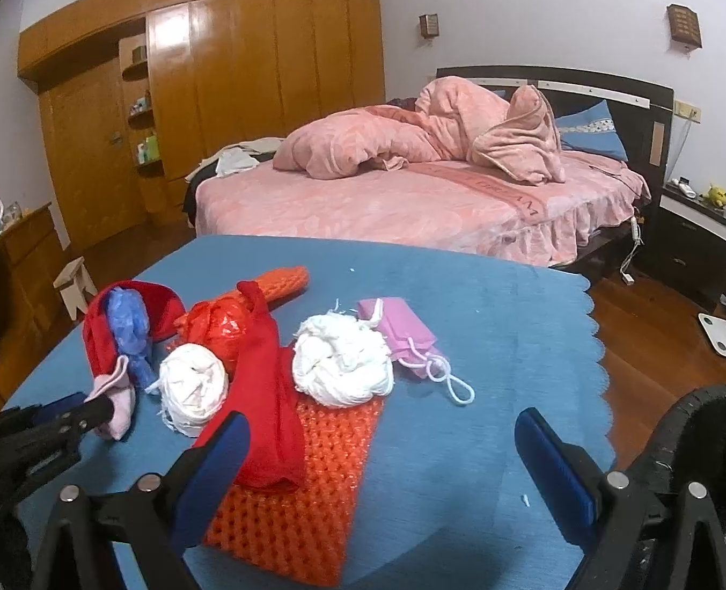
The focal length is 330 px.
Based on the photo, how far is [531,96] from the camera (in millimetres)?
788

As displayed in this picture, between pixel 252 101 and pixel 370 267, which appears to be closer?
pixel 370 267

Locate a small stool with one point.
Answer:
(77,285)

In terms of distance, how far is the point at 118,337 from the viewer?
0.656 ft

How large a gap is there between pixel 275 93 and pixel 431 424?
323.7 centimetres

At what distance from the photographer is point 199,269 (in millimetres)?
416

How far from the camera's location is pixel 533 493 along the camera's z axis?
0.446 ft

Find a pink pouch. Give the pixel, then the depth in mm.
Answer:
(395,330), 229 mm

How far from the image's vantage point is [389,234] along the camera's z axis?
0.589 meters

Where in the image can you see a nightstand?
[698,235]

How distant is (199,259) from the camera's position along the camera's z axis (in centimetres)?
44.7

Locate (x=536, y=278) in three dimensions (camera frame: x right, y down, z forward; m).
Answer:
(0.186, -0.020, 0.321)

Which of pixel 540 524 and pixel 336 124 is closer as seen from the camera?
pixel 540 524

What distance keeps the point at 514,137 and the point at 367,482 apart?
1.004m

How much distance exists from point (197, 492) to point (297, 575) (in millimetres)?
83

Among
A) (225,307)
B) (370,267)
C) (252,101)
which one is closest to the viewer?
(225,307)

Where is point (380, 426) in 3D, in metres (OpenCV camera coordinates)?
(0.010, 0.080, 0.189)

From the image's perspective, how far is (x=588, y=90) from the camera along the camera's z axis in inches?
53.65

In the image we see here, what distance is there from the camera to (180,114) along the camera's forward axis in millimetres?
2225

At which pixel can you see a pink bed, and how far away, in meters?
[409, 203], 0.712 meters

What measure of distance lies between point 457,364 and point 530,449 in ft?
0.468
